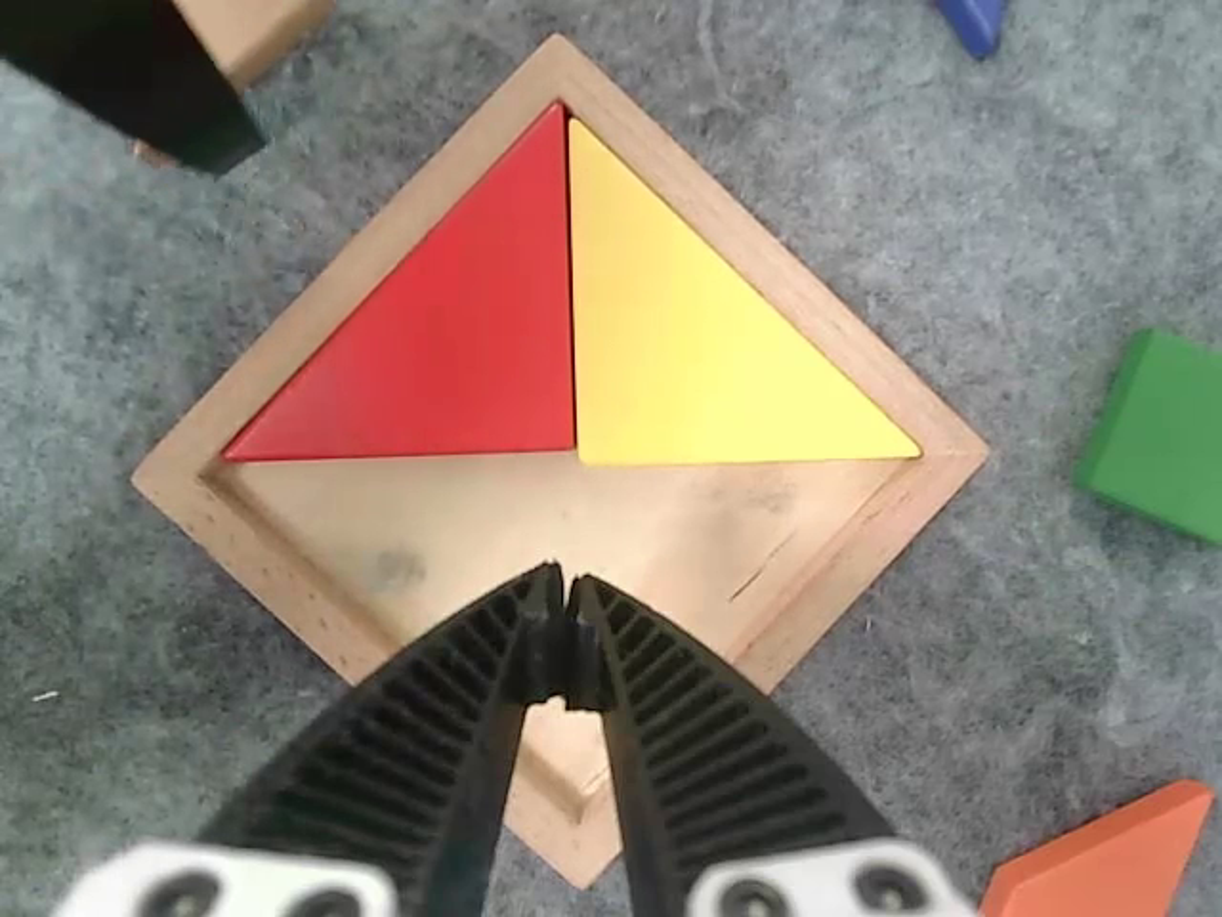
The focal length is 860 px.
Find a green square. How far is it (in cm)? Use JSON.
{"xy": [1152, 459], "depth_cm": 17.6}
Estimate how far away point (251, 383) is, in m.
0.169
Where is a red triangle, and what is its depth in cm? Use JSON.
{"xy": [451, 362], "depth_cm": 17.0}
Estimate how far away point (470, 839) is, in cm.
9.0
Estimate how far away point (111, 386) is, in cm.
17.6
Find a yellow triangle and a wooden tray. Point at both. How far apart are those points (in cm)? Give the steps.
Yellow triangle: pixel (697, 373), depth ≈ 17.2 cm
Wooden tray: pixel (367, 549), depth ≈ 17.6 cm
Offset in the image plane ≈ 7.6 cm
Depth offset = 17.6 − 17.2 = 0.4 cm
Distance = √(offset in the image plane² + depth offset²) = √(7.6² + 0.4²) = 7.6 cm
